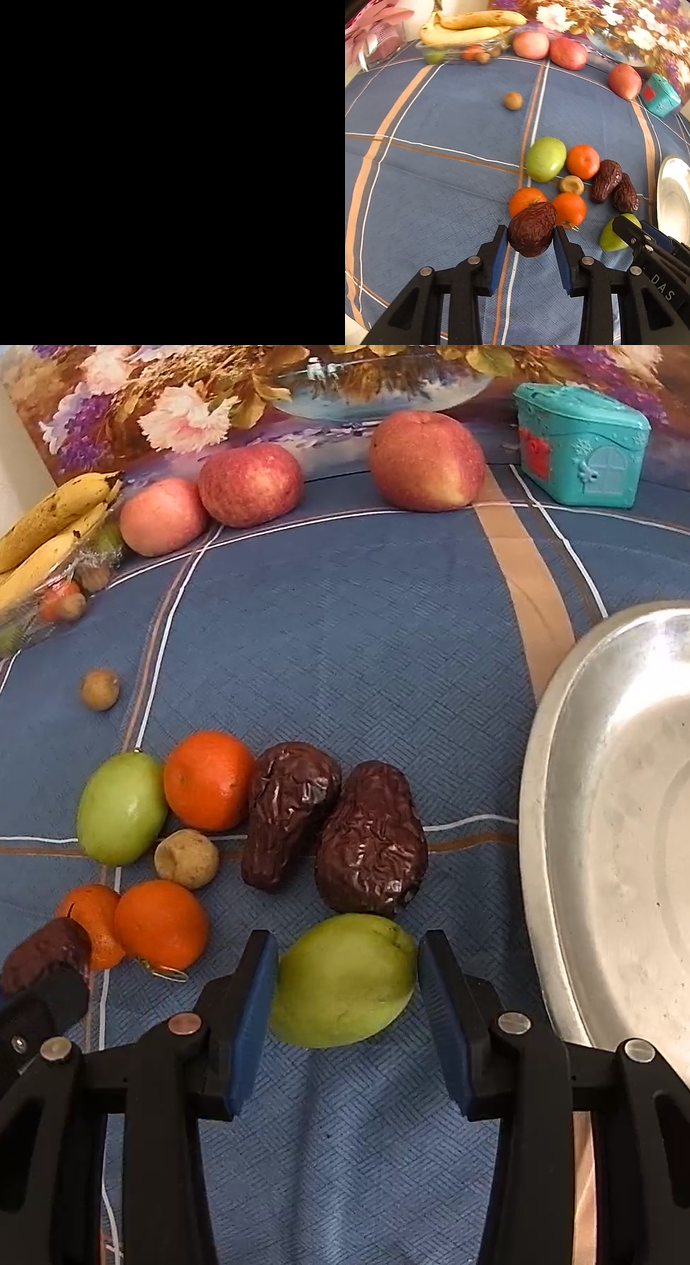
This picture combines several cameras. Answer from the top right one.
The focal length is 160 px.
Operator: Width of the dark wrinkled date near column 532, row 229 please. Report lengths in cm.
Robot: About 4.2 cm across.
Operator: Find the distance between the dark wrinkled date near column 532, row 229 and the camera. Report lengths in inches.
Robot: 4.2 in, roughly.
